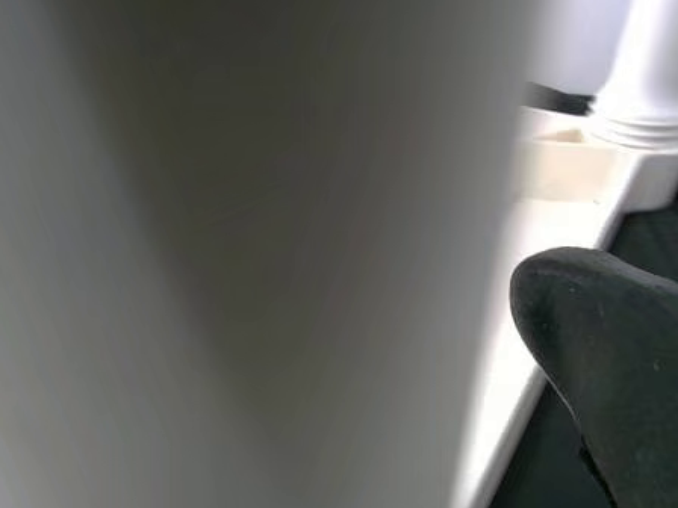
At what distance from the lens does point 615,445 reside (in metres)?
0.075

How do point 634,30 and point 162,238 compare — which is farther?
point 634,30

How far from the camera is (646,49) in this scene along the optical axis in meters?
0.304

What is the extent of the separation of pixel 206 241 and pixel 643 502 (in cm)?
5.4

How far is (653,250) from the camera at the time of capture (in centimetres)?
31.2

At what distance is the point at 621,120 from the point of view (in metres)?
0.317

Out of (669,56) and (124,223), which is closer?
(124,223)

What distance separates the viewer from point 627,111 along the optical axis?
31.5 centimetres

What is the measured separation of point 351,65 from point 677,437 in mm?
53

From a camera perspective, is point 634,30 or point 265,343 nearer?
point 265,343

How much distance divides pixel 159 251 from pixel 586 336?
0.052 meters

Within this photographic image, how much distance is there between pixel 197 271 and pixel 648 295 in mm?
51

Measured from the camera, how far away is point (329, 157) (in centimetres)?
7.0

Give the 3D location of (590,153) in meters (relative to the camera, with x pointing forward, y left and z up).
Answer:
(0.317, -0.127, 0.051)

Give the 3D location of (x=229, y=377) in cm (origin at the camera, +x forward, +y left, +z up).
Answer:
(7.0, 1.3, -1.4)

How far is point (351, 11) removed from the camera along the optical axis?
68 millimetres

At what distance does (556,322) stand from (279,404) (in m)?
0.037

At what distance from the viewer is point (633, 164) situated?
0.315 meters

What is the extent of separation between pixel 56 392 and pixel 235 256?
27 mm

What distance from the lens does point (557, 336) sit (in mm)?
81

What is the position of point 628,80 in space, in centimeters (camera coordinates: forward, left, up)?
(31.2, -14.4, 8.7)
